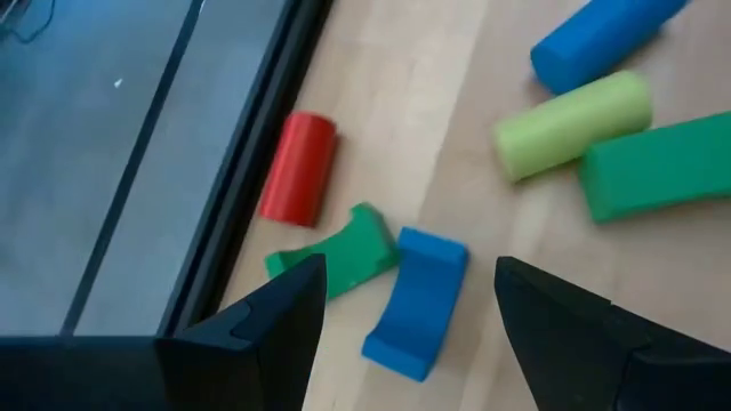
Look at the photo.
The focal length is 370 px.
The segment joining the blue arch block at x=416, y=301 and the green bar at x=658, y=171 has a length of 4 in.
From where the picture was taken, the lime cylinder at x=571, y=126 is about 6 in away.
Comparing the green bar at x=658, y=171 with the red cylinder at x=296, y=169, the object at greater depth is the red cylinder.
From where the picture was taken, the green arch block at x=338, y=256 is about 7 in away.
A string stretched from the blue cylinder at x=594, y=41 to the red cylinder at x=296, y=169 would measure 6 in.
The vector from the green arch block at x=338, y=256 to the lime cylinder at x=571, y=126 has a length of 5 in.
